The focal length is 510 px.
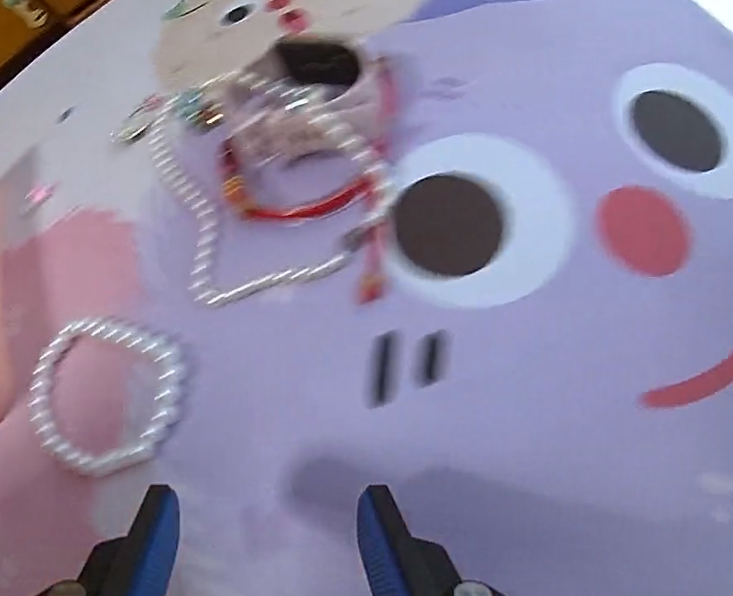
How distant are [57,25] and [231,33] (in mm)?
661

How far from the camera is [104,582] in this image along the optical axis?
68 mm

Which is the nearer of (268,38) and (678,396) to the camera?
(678,396)

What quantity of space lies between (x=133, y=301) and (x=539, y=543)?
171 millimetres

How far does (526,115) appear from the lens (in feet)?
0.580

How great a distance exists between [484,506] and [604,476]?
0.116 feet

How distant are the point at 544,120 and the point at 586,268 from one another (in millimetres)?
62

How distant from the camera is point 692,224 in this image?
14.4cm

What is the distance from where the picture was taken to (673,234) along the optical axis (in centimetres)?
14.5

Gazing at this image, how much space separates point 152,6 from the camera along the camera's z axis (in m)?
0.305

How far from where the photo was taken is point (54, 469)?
0.166 m

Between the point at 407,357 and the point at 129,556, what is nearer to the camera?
the point at 129,556

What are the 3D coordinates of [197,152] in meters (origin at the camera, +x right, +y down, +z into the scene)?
(-0.074, -0.068, 0.215)

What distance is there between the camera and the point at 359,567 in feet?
0.421

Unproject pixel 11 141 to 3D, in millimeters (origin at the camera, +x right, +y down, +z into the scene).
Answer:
(-247, -124, 289)

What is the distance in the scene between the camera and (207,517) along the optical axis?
144mm

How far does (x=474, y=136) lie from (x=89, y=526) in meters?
0.203

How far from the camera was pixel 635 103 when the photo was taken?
168 mm

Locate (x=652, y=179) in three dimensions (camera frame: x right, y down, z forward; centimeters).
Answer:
(10.1, -4.4, 15.4)

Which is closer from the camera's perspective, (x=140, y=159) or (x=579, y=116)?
(x=579, y=116)

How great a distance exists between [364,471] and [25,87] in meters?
0.403

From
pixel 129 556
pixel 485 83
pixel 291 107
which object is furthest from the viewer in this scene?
pixel 485 83

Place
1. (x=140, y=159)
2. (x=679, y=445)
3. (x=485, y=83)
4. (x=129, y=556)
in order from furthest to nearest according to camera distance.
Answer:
(x=140, y=159), (x=485, y=83), (x=679, y=445), (x=129, y=556)
